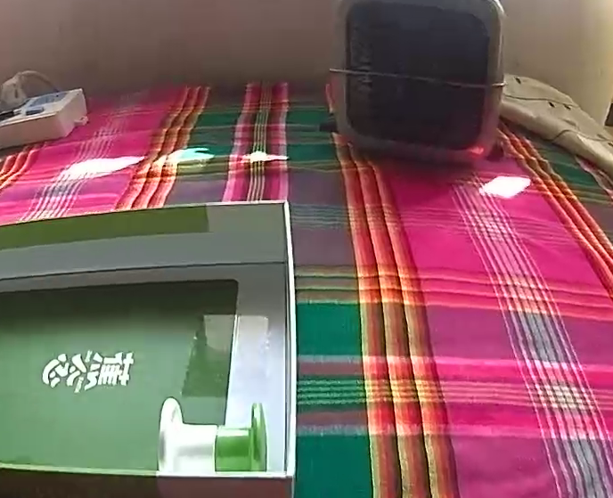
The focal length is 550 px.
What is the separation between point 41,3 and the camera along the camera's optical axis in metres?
0.535

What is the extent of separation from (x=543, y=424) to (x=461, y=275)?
3.77 inches

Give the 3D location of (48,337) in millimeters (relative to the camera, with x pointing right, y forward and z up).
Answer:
(-117, 227, -37)

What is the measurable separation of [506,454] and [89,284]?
0.677 feet

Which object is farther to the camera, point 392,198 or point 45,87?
point 45,87

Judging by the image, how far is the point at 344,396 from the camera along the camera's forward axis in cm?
20.3

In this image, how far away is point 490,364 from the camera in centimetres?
22.1

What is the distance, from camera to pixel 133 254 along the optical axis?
0.857 ft

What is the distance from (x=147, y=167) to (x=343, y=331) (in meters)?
0.216

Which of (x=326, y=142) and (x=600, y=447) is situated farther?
(x=326, y=142)

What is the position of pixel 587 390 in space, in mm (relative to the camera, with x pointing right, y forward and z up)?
(123, 209, -52)

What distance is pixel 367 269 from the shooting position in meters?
0.273

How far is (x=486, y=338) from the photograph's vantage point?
23.5 centimetres

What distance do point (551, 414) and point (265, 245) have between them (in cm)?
15.0

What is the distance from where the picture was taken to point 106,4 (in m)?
0.536

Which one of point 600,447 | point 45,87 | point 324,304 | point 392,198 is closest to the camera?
point 600,447

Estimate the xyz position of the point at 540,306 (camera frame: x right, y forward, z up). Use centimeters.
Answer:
(11.7, 25.6, -2.2)

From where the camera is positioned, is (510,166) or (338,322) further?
(510,166)

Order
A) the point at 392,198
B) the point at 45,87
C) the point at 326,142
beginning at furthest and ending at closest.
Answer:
the point at 45,87 → the point at 326,142 → the point at 392,198

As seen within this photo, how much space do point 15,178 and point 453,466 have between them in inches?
14.56

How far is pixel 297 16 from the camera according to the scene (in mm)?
536

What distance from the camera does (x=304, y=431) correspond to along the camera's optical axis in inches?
7.44

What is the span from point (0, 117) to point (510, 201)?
1.417 feet
